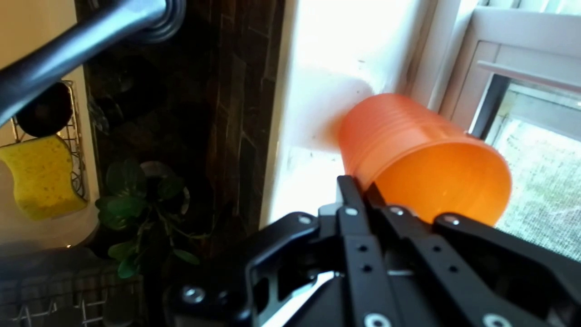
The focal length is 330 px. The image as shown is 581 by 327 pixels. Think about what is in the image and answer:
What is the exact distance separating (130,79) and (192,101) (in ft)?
0.382

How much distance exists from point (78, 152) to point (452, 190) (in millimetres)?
489

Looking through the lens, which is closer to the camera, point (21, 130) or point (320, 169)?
point (320, 169)

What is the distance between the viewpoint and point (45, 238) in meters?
0.471

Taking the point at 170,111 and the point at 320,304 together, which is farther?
the point at 170,111

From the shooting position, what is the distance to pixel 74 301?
475mm

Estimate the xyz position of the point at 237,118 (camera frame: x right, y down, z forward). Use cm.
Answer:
(-5.8, -4.9, 34.8)

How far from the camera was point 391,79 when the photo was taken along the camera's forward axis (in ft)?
0.730

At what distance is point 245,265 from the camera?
3.77 inches

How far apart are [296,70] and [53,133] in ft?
1.423

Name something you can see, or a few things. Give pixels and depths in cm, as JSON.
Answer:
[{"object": "cup", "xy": [386, 120], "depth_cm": 17.6}, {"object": "white sill", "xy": [313, 168], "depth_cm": 23.1}]

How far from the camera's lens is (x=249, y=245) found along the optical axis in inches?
4.17

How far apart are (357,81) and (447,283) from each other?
0.154 m

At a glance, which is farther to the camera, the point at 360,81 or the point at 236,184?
the point at 236,184

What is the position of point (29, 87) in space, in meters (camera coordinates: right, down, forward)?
(-0.104, -0.031, 0.132)

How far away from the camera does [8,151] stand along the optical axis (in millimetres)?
433

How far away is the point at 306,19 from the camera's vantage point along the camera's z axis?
0.180 metres

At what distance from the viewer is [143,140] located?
444 mm
